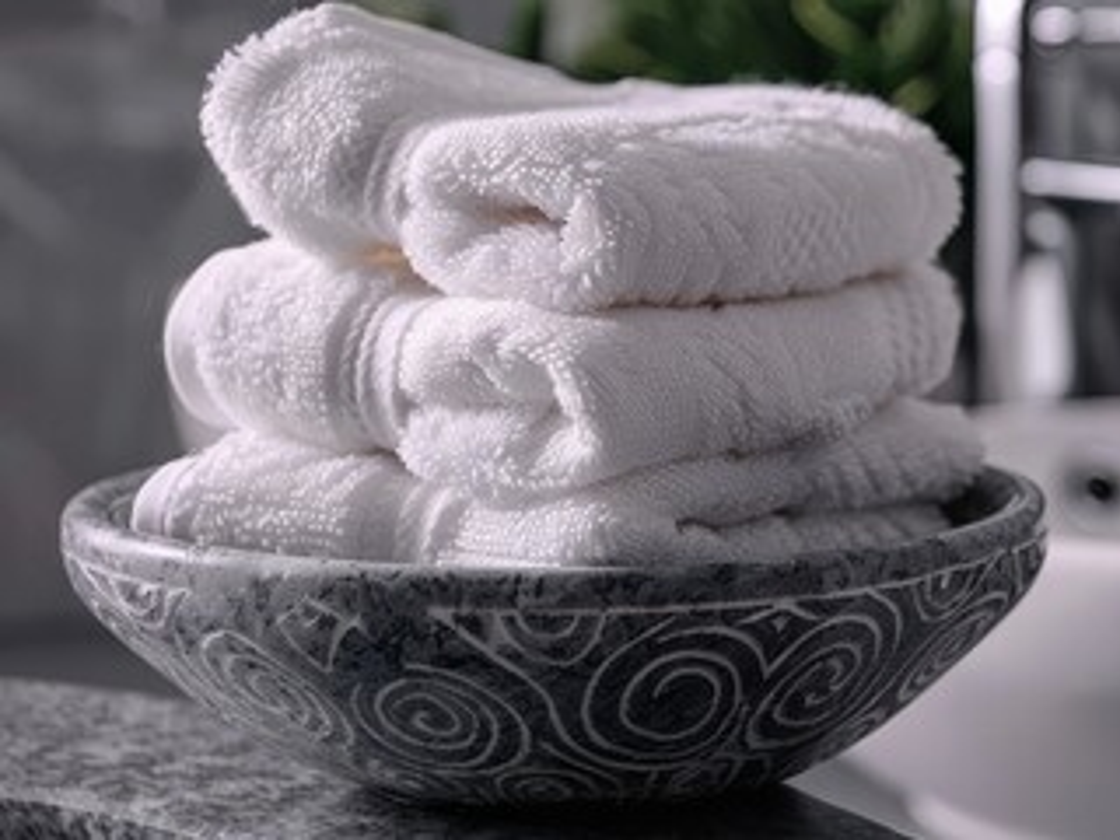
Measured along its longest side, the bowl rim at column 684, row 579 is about 251 mm.
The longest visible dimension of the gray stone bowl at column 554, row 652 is 221 mm.
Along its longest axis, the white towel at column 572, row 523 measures 219 mm.
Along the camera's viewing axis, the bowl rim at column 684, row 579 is 1057 mm out.
